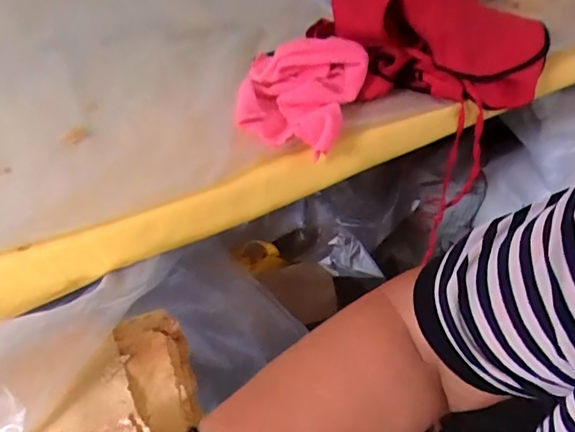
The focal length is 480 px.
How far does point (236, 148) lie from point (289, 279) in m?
0.38

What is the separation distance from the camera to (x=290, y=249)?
954 millimetres

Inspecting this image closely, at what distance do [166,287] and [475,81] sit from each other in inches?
19.65

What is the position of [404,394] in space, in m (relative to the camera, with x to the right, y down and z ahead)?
(0.079, 0.121, 0.323)

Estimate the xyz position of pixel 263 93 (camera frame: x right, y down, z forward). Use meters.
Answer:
(-0.034, -0.171, 0.668)

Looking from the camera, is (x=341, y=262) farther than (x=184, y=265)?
Yes

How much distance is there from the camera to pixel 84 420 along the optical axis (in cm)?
46.4

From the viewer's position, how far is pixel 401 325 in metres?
0.32

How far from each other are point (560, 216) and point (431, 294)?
0.310 ft

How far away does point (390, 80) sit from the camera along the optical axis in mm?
673

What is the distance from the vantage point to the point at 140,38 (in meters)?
0.82

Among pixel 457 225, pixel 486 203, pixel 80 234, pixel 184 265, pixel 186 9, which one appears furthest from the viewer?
pixel 457 225

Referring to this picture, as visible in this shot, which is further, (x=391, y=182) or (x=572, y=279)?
(x=391, y=182)

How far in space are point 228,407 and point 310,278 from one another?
0.61 m

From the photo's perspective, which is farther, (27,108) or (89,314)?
(27,108)

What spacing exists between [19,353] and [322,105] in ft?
1.50

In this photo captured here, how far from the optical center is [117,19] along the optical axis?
81.5cm

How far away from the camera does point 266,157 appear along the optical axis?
0.61m

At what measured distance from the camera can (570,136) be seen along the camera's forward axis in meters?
0.84

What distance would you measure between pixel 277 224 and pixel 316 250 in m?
0.10

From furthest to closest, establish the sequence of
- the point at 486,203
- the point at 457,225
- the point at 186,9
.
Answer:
the point at 457,225
the point at 486,203
the point at 186,9

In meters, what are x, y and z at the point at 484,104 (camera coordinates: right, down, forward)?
(0.272, -0.153, 0.662)

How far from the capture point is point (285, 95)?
644 mm
